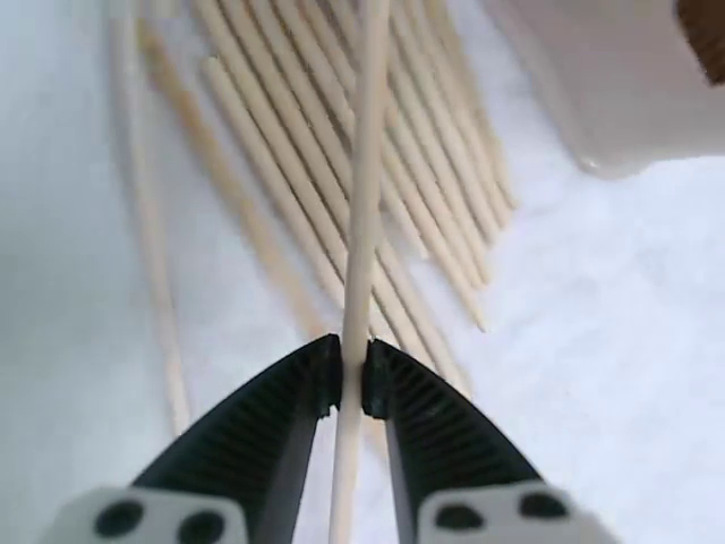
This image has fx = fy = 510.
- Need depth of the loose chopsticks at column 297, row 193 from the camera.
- about 15.8 cm
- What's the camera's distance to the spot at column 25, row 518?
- about 15.8 cm
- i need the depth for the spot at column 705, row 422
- about 20.4 cm
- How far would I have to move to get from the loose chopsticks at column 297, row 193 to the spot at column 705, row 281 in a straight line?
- about 15.4 cm
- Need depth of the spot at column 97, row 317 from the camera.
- about 15.4 cm
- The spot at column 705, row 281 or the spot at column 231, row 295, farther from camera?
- the spot at column 705, row 281
